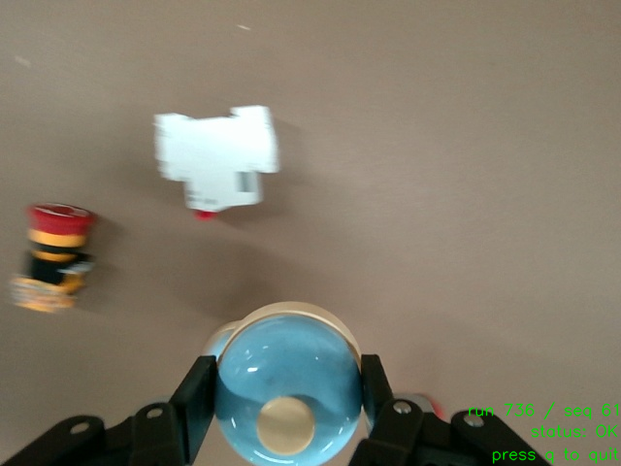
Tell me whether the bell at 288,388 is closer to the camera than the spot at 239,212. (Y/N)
Y.

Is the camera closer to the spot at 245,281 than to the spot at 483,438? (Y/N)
N.

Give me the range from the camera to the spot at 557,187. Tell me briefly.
I'd estimate 11.7 inches.

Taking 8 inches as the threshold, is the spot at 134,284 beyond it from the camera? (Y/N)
Y.

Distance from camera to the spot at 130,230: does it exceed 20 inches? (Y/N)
N.

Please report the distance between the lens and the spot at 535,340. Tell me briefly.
Looks like 12.3 inches.

